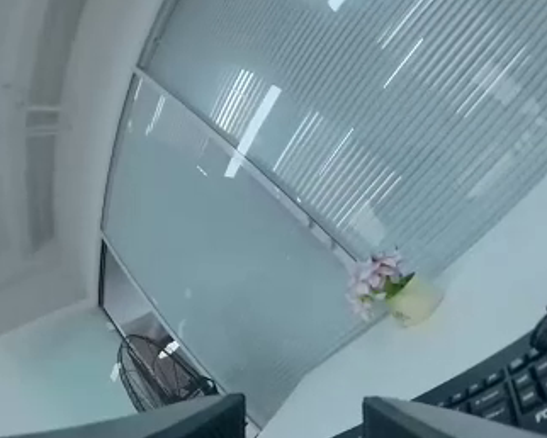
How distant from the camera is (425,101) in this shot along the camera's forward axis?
57.1cm

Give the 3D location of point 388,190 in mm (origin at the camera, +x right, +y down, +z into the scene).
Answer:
(303, -83, 653)

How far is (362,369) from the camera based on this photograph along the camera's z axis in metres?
0.464

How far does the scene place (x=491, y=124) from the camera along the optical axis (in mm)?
489

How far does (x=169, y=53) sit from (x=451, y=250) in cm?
127.5

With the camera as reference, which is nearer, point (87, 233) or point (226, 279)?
point (226, 279)

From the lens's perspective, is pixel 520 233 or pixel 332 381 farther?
pixel 332 381

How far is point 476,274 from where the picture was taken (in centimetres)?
40.2

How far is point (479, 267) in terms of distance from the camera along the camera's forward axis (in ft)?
1.348

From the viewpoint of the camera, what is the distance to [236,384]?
3.486 feet

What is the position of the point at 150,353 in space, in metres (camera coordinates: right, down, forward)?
(-0.564, 0.574, 0.981)

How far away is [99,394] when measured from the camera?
1412mm

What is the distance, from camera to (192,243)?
1067 millimetres

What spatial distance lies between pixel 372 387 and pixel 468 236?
1.507 feet

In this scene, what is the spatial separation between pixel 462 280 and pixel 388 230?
0.259 metres

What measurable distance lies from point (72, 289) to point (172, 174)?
1814 millimetres

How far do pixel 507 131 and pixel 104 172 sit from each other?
5.766ft

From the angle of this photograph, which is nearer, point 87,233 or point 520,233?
point 520,233

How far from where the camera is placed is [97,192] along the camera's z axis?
146.0cm

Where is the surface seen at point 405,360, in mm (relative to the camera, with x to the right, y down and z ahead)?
(220, 230, 348)

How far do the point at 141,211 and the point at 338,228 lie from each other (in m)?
0.980

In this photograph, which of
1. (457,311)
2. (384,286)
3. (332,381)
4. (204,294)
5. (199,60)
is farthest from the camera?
(204,294)

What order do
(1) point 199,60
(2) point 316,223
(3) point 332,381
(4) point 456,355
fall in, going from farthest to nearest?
1. (1) point 199,60
2. (2) point 316,223
3. (3) point 332,381
4. (4) point 456,355
